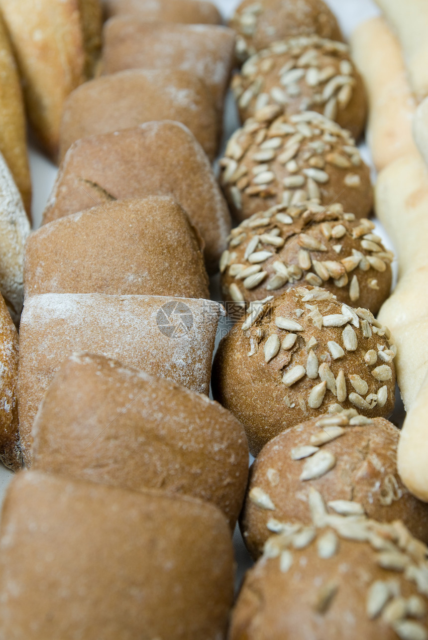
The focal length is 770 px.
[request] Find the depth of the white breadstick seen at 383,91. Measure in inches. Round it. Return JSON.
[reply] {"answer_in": 17}
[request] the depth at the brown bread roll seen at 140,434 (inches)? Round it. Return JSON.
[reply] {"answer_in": 10}
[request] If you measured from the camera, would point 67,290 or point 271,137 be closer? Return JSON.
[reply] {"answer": "point 67,290"}
